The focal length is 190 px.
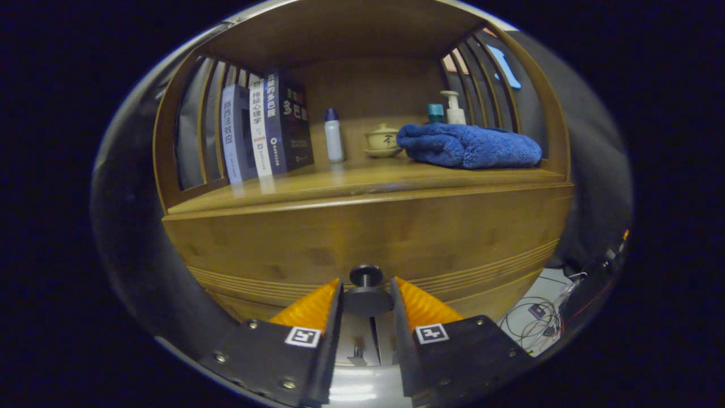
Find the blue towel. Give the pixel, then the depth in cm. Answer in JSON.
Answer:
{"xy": [469, 145], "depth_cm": 14.5}

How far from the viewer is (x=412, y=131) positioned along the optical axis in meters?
0.237

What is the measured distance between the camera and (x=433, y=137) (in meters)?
0.180

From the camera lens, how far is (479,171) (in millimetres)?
151

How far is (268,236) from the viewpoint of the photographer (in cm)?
12.8

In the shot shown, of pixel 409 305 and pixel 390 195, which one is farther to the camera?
pixel 390 195

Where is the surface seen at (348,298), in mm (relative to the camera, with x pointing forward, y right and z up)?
(111, -12, -67)

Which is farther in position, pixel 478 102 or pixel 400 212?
pixel 478 102

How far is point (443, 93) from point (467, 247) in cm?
40.4

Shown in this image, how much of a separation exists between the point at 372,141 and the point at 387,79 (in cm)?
25.4

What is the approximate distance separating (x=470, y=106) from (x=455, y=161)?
0.306 meters

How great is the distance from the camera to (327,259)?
0.444 feet

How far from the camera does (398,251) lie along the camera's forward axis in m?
0.134

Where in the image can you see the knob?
[365, 275]

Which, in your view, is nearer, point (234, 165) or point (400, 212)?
point (400, 212)

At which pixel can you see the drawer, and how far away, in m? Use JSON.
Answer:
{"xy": [363, 238], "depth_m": 0.129}

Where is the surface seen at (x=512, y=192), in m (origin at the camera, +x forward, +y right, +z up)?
(0.120, 0.123, 0.018)

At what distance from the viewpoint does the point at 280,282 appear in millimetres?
146

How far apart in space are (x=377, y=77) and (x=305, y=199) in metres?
0.474

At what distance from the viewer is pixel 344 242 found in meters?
0.130
